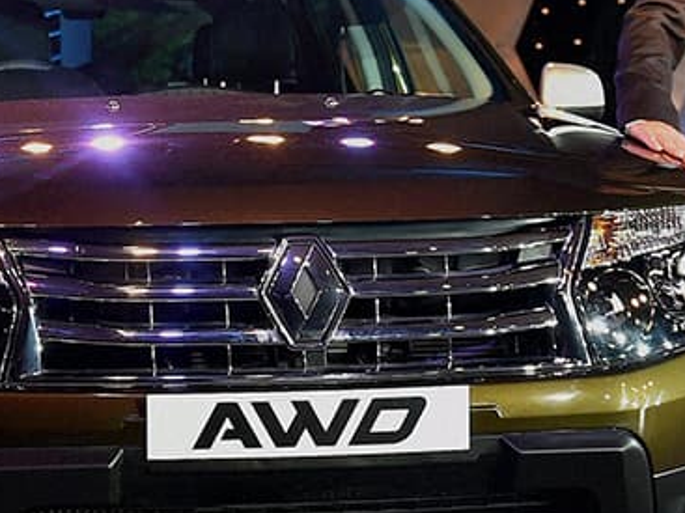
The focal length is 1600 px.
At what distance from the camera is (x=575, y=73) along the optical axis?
2873 mm

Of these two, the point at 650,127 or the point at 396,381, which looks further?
the point at 650,127

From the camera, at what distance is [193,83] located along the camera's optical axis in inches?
116

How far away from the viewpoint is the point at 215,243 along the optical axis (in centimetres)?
199

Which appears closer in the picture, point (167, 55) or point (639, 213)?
point (639, 213)

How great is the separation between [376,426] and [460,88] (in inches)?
44.3

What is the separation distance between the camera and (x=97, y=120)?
2427 mm

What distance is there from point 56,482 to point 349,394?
375 millimetres

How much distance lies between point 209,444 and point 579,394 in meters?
0.48

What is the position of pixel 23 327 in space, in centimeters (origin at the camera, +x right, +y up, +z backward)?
(-40, -9, -196)

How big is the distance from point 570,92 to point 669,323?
0.73 m

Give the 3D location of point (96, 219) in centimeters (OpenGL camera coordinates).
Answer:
(-31, 5, -197)

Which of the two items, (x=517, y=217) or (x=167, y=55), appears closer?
(x=517, y=217)

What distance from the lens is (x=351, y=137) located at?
2.31 m

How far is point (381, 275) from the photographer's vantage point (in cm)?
204

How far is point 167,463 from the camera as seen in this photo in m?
1.95

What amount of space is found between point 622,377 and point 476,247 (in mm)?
258

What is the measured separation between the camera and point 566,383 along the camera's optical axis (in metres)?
2.07

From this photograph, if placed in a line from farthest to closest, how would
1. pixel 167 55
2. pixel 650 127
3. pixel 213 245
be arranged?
pixel 167 55, pixel 650 127, pixel 213 245

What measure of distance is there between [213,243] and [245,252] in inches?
1.6

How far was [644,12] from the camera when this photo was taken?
293cm

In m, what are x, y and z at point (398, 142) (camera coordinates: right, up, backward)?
(0.08, 0.16, -2.29)

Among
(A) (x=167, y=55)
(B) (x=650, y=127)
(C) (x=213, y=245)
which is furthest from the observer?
(A) (x=167, y=55)
